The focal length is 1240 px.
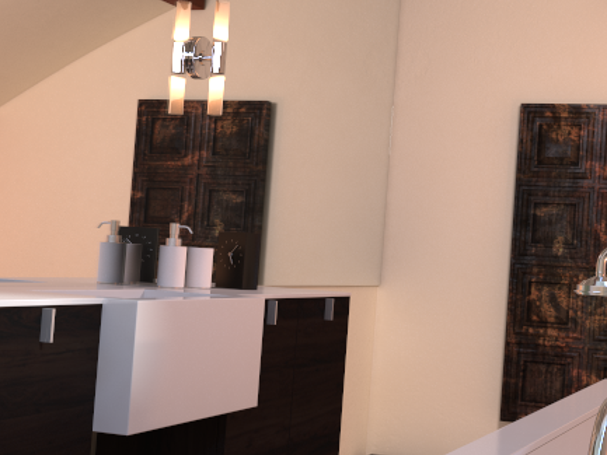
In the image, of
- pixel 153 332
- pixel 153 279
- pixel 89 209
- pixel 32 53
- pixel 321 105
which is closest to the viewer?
pixel 153 332

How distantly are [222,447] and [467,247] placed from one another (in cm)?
225

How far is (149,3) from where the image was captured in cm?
332

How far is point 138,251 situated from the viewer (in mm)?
3335

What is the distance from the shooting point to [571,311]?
15.9ft

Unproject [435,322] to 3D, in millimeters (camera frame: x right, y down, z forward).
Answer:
(546, 394, 5136)

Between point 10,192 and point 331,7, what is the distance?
2.04 m

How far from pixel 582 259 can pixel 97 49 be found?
2.46 metres

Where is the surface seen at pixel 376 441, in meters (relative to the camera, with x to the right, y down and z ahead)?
(0.31, 0.90, 5.22)

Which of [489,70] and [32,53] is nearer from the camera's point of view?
[32,53]

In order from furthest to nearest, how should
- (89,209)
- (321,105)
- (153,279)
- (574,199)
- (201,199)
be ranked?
(574,199) > (321,105) > (201,199) > (153,279) > (89,209)

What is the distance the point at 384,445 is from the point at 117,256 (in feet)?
7.52

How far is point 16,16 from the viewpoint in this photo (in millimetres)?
2784

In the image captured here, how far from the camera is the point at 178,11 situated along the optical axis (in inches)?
137

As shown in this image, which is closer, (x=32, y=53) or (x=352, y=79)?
(x=32, y=53)

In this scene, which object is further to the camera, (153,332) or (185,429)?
(185,429)

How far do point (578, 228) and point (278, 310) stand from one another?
1.94m

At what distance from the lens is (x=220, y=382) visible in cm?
284

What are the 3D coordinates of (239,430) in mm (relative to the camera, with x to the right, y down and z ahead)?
(-162, 513, 3142)

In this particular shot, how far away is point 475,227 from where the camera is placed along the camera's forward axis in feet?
16.7

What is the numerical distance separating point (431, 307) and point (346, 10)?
50.9 inches

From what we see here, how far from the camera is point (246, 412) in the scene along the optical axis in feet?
10.4

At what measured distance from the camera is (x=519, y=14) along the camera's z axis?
508cm
